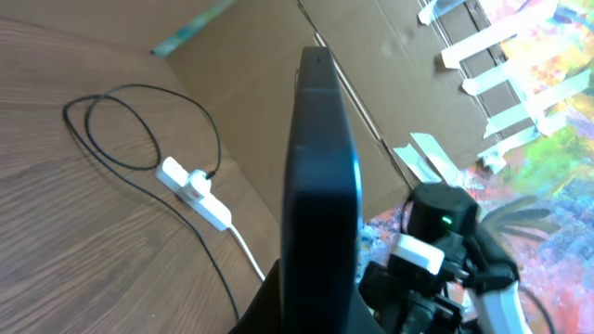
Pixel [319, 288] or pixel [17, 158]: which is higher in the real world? pixel [319, 288]
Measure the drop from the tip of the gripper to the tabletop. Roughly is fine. 0.33 m
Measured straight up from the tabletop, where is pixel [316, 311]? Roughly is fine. 0.34 m
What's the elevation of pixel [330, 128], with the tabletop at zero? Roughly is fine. 0.36 m
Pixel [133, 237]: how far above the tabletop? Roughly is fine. 0.00 m
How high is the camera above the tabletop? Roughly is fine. 0.37 m
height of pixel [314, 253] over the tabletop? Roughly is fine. 0.35 m
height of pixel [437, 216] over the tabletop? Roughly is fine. 0.40 m
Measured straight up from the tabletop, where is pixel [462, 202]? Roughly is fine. 0.43 m
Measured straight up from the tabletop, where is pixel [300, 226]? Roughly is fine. 0.35 m
